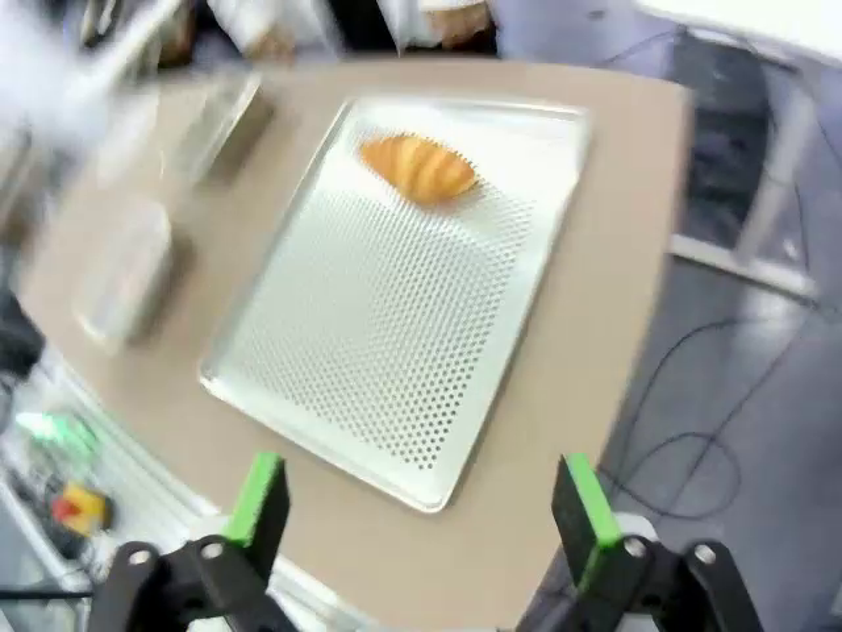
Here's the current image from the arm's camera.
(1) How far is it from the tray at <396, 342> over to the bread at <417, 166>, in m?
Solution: 0.169
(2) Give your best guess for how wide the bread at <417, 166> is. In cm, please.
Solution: 6.3
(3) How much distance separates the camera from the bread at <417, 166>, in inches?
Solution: 17.3
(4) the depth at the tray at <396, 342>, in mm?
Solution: 435
